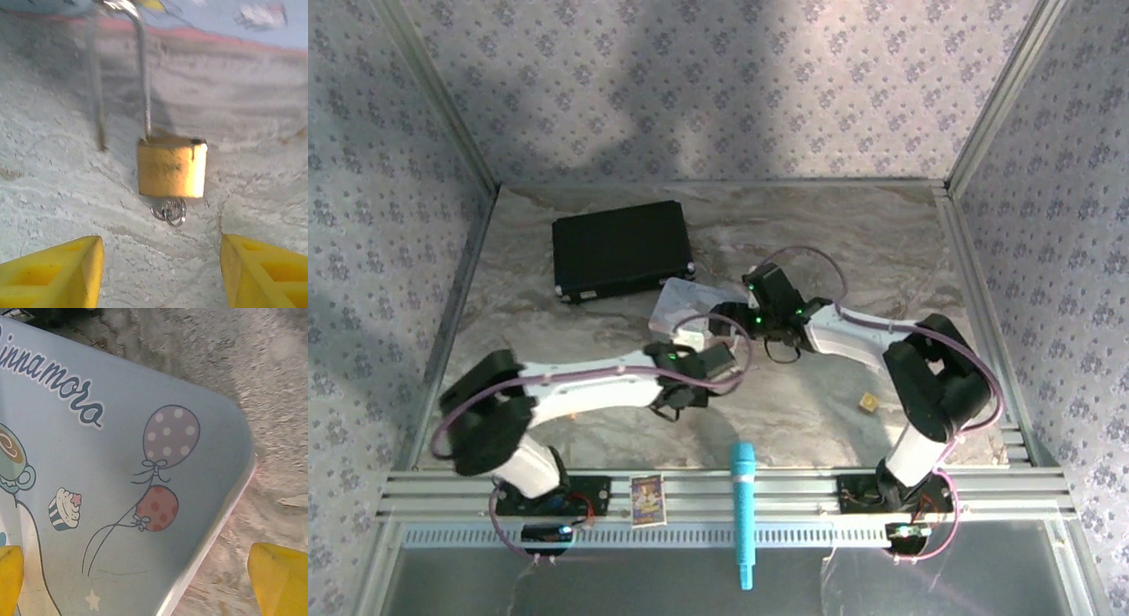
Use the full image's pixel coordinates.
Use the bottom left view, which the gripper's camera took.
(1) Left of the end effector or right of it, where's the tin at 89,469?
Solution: Pretty sure it's left.
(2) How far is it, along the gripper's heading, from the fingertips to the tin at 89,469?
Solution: Something like 0.7 cm.
